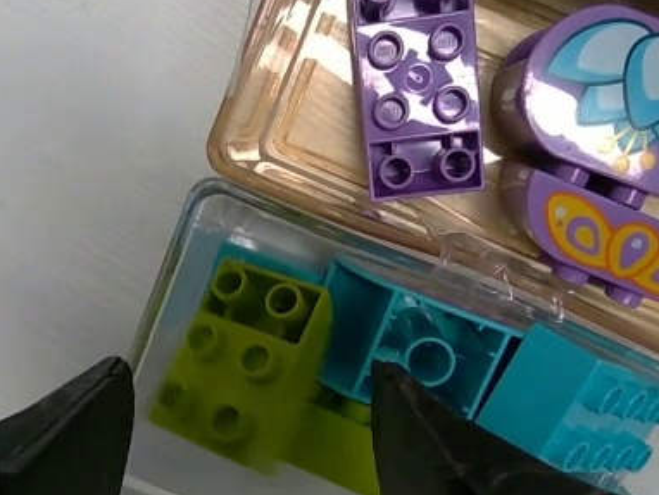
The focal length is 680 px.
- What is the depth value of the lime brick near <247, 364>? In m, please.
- 0.167 m
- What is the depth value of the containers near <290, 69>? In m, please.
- 0.204 m
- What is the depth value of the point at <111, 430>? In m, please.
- 0.125 m
